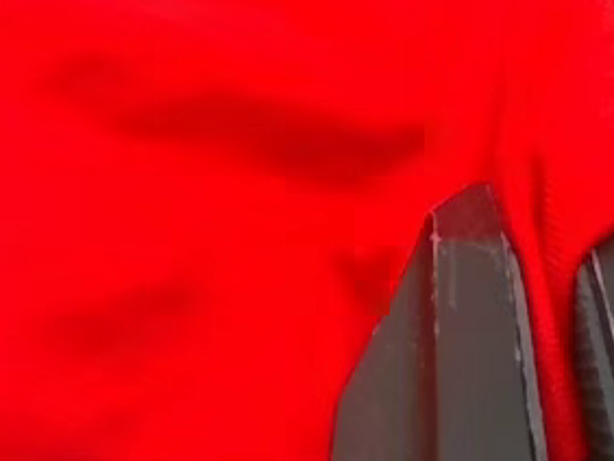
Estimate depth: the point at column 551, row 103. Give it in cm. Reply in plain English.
The point at column 551, row 103 is at a depth of 8.1 cm.
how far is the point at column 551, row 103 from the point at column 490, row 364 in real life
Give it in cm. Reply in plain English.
The real-world distance between the point at column 490, row 364 and the point at column 551, row 103 is approximately 3.0 cm.
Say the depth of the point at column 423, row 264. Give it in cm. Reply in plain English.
The z-distance from the camera to the point at column 423, row 264 is 7.3 cm.
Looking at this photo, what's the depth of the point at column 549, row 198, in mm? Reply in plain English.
The point at column 549, row 198 is at a depth of 72 mm.
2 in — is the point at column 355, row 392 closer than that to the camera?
No.
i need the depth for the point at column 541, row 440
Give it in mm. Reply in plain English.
The distance between the lens and the point at column 541, row 440 is 61 mm.
